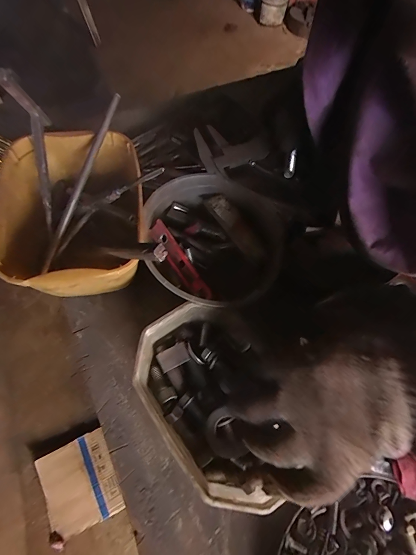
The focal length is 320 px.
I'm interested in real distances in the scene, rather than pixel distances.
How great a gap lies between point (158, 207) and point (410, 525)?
1.323 feet

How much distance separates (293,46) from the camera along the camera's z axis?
5.899 feet

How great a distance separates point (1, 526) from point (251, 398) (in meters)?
0.881

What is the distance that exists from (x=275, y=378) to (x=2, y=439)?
2.989 feet

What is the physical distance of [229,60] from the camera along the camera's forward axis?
1.705 m

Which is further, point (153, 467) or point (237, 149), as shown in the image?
point (237, 149)

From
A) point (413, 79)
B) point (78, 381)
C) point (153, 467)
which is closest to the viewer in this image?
point (413, 79)

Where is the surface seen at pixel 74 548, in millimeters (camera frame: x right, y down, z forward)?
(-335, 680, 793)

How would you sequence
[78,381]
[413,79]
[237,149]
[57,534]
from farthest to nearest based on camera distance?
[78,381], [57,534], [237,149], [413,79]

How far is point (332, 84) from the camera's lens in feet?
0.781

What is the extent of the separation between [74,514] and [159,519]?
2.433 ft

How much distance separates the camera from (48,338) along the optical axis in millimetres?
1040

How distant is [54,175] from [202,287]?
9.47 inches

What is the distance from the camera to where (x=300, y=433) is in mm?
227

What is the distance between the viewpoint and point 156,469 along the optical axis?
1.006ft

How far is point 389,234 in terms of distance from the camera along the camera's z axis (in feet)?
0.850

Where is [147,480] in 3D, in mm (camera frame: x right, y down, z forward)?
(-58, 194, 302)

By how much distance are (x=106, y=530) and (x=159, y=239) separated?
2.835 ft

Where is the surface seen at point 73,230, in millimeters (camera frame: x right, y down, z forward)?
(-154, -53, 361)

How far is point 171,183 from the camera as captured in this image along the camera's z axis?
38.1cm

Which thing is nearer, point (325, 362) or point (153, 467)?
point (325, 362)

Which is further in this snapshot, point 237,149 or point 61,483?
point 61,483

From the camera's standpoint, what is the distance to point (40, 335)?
1034mm
